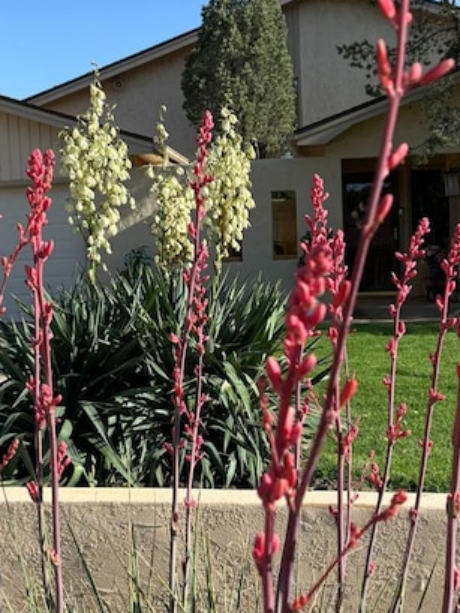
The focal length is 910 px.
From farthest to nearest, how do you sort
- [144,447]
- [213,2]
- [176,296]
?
[213,2] → [176,296] → [144,447]

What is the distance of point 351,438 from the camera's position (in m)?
1.75

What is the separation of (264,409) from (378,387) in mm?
6358

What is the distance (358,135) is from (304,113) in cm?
655

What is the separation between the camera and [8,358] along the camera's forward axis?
4832 millimetres

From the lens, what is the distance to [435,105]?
13415mm

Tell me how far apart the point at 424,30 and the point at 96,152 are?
9.02 m

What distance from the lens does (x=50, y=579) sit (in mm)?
2126

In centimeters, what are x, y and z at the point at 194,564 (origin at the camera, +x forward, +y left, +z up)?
(222, 9, -62)

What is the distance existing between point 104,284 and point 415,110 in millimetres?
5763

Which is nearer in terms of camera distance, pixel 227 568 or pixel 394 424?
pixel 394 424

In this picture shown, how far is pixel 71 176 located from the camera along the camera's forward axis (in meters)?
6.85

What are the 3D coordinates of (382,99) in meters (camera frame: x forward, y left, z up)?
(13.85, -2.32, 3.15)

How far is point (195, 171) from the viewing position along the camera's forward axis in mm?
1978

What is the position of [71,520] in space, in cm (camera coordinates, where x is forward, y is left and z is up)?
(362, 63, -85)

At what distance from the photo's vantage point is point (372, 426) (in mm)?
5915

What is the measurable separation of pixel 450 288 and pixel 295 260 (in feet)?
45.9

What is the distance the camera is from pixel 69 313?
5012 millimetres

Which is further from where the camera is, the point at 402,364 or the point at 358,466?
the point at 402,364

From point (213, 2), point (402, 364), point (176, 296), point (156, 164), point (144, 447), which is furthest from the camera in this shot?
point (213, 2)

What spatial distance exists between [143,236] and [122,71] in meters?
8.36

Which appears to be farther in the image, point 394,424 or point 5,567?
point 5,567

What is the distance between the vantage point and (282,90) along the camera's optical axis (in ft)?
66.2
